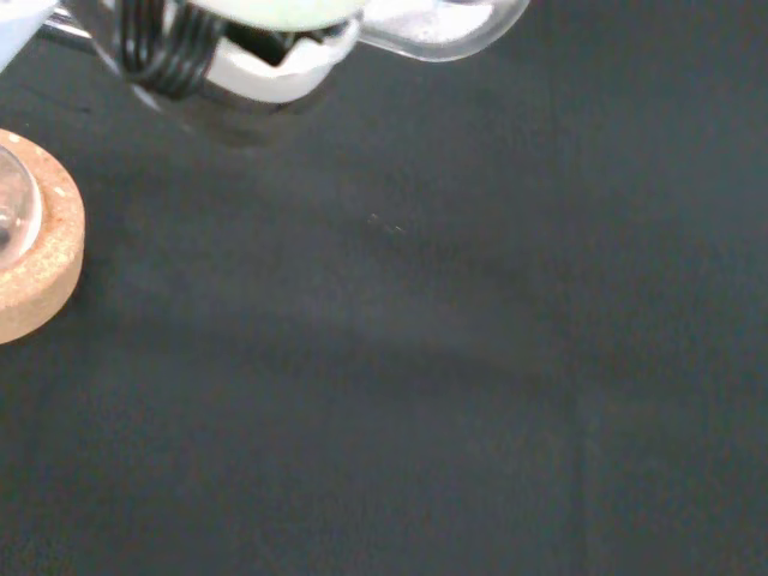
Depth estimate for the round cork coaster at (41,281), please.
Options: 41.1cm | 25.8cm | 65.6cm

25.8cm

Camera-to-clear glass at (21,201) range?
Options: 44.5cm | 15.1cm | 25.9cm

25.9cm

